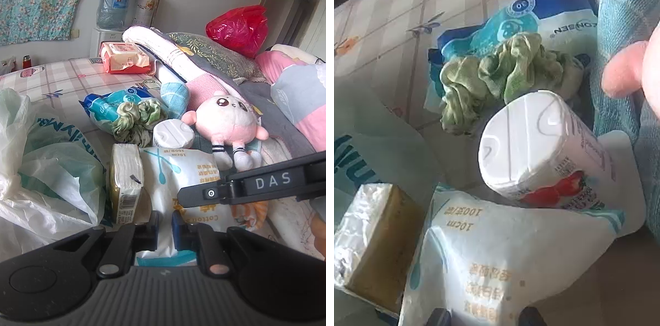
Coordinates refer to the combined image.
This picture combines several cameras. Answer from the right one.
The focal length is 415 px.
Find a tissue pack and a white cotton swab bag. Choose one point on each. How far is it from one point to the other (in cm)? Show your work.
Tissue pack: at (372, 249), depth ≈ 17.1 cm
White cotton swab bag: at (477, 266), depth ≈ 13.1 cm
Gap in the image plane ≈ 4.5 cm
Depth gap = 17.1 - 13.1 = 4.0 cm
Total distance = √(gap in the image plane² + depth gap²) = √(4.5² + 4.0²) = 6.0 cm
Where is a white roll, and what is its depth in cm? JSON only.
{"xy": [543, 156], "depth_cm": 16.2}
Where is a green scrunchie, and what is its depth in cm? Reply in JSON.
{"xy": [504, 73], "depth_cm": 20.5}
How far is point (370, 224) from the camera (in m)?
0.17
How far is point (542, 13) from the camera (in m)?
0.24
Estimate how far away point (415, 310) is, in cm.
14.8
